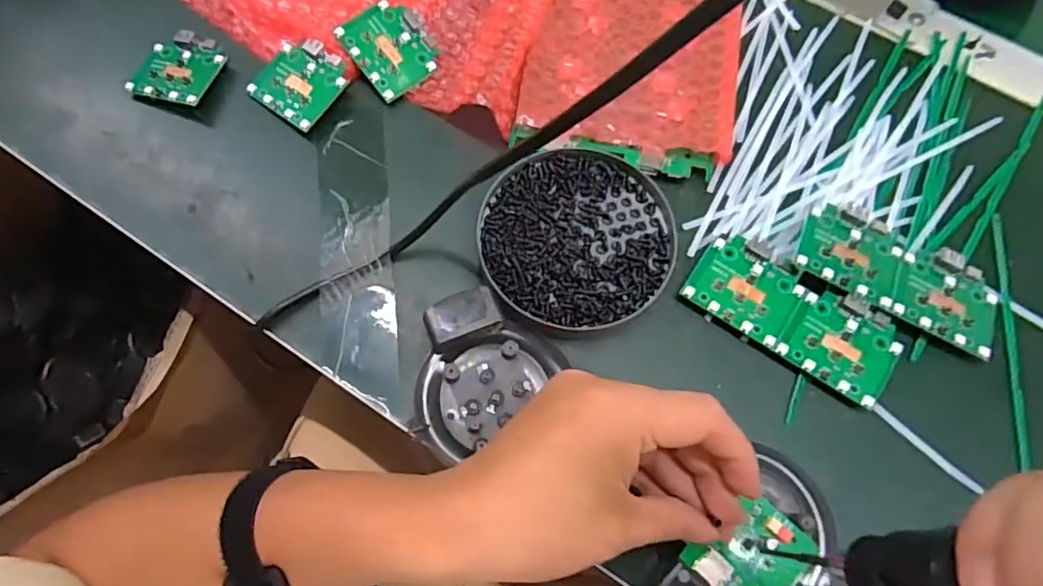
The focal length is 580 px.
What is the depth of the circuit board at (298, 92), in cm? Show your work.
Endpoints: (329, 52), (274, 115)
Physical size ~ 5.5 cm
Size in pixels = sqrt((329 - 274)**2 + (115 - 52)**2) = 84 px
Distance from the camera = focal length * physical size / size in pixels = 580 * 5.5 / 84 = 38.0 cm
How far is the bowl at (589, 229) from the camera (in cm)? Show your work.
Endpoints: (476, 240), (677, 240)
Physical size ~ 12.0 cm
Size in pixels = 677 - 476 = 201 px
Distance from the camera = focal length * physical size / size in pixels = 580 * 12.0 / 201 = 34.6 cm
